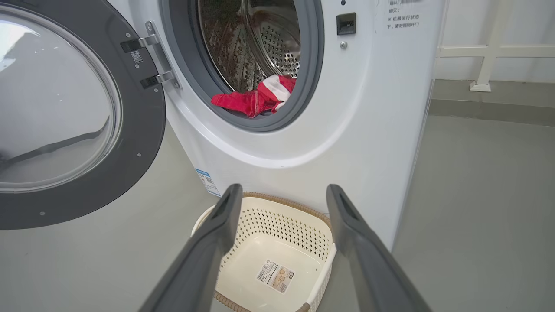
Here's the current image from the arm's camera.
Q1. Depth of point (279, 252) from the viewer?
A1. 55.7 cm.

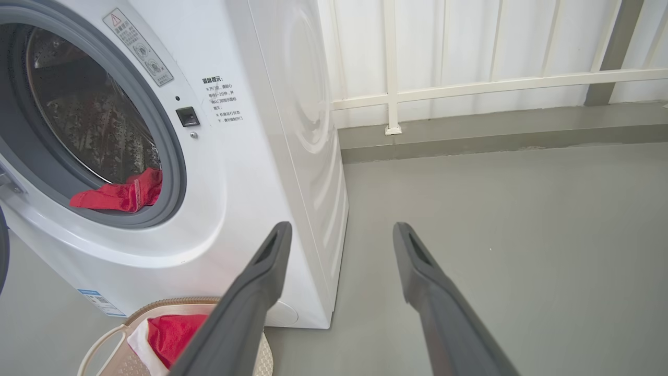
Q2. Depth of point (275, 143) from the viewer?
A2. 31.2 cm.

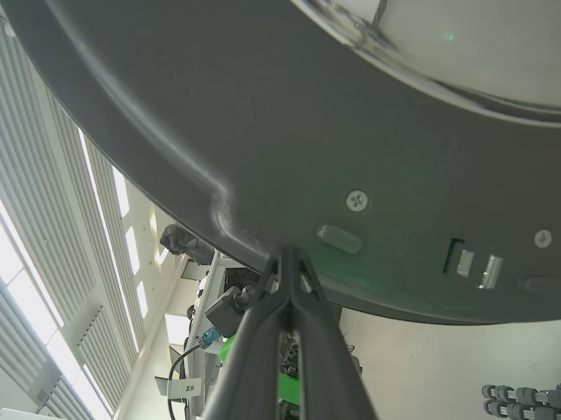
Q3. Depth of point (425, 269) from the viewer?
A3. 12.0 cm.

